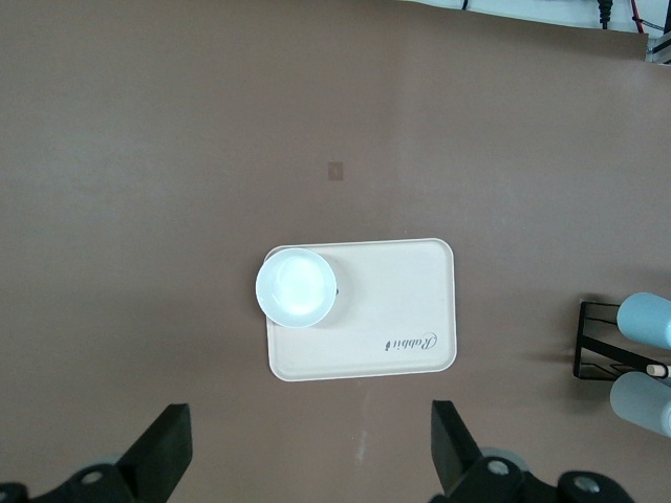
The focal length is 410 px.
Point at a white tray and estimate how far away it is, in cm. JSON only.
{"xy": [390, 325], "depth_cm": 66.5}
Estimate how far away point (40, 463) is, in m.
0.65
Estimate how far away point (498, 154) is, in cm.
66.0
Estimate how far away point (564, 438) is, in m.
0.69
